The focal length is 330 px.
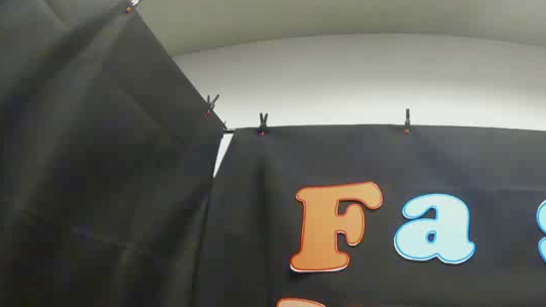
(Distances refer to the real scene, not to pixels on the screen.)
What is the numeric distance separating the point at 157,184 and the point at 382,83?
5.309 ft

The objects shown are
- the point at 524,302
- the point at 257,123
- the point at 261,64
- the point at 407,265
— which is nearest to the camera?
the point at 524,302

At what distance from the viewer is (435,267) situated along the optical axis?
665 mm

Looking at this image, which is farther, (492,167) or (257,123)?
(257,123)

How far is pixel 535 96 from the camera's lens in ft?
4.953

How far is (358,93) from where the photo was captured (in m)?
2.038

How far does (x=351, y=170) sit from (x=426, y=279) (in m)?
0.440

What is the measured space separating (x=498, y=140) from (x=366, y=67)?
1.516 m

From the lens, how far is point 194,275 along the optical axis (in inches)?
38.97

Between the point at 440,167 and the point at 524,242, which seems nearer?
the point at 524,242

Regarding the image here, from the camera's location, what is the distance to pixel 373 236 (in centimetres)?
80.3

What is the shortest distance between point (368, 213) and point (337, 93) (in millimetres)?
1435

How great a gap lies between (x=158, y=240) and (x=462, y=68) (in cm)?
207.9

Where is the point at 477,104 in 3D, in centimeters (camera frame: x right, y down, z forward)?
(117.8, -38.2, 163.5)

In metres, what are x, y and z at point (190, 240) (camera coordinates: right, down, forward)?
(-0.292, 0.310, 1.034)

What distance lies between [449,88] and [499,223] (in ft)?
4.713

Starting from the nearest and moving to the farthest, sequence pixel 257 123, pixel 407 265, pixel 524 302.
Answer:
1. pixel 524 302
2. pixel 407 265
3. pixel 257 123

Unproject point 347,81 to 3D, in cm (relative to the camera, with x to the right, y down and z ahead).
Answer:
(48.3, -57.7, 215.1)

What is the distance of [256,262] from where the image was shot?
944 mm

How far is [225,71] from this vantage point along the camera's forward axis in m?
2.787

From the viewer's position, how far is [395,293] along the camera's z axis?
68.0 centimetres

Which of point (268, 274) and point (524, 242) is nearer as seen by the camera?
point (524, 242)

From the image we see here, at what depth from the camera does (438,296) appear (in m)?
0.619
